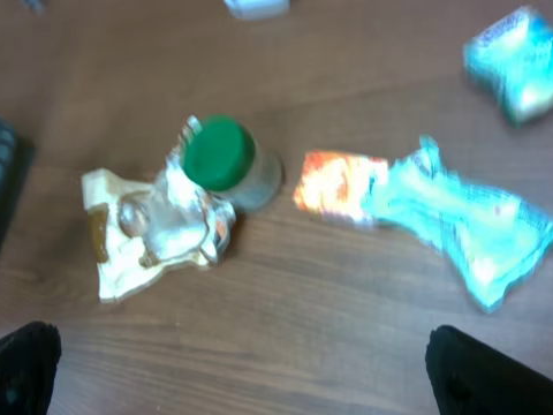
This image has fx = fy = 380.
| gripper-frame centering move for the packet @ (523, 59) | Right 197 mm, then up 56 mm. |
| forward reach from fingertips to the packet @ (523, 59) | 219 mm. |
